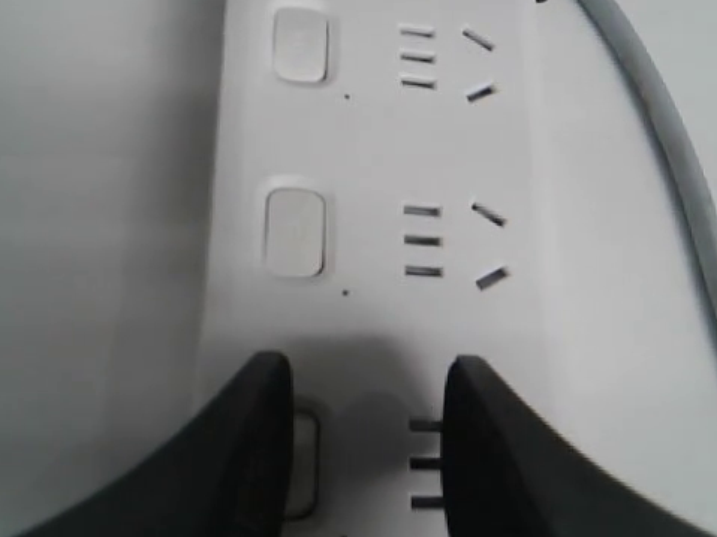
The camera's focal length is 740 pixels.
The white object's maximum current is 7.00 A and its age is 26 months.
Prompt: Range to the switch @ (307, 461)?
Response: 13.0 cm.

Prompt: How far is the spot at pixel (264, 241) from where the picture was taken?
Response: 13.9 cm.

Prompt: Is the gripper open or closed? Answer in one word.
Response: Open

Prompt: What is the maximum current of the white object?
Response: The maximum current of the white object is 7.00 A.

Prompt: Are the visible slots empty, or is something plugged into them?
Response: The visible slots are empty, with nothing plugged in.

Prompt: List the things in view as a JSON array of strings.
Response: ["white power strip", "rocker switches", "socket slots", "grey cable", "black gripper fingers"]

